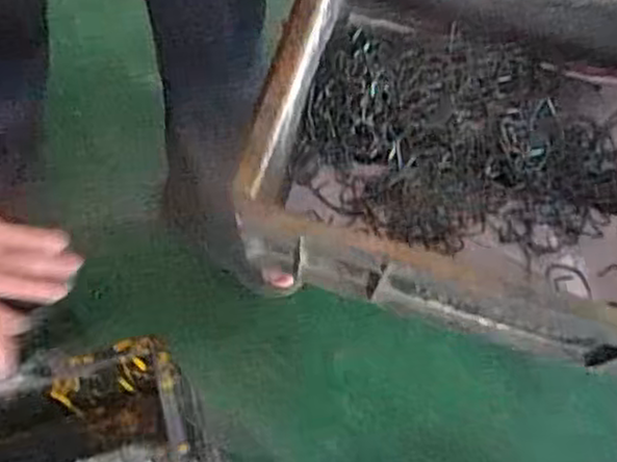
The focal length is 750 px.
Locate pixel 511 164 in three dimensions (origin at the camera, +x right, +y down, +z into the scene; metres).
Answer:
(0.142, -0.047, 0.527)

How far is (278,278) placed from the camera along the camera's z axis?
1058mm

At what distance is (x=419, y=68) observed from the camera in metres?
0.557

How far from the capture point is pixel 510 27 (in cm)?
55.2

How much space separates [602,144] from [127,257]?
0.726m

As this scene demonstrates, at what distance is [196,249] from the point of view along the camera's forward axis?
1.100m

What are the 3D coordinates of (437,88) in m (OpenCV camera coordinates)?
(0.096, -0.106, 0.553)

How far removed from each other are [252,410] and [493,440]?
0.316 meters

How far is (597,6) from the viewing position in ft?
1.689

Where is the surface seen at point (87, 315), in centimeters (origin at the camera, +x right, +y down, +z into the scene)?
(-30.5, 11.5, 105.2)

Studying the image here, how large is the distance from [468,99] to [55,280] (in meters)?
0.337

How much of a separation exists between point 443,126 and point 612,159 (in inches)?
4.81

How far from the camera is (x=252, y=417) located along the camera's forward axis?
104.2cm

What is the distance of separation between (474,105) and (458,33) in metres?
0.057

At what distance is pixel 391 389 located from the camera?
3.421 ft

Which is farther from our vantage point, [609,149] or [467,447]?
[467,447]

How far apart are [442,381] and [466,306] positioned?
1.882ft

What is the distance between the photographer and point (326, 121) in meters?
0.541

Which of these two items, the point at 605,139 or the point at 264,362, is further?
the point at 264,362

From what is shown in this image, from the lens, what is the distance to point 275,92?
44.5cm

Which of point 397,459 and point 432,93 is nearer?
point 432,93
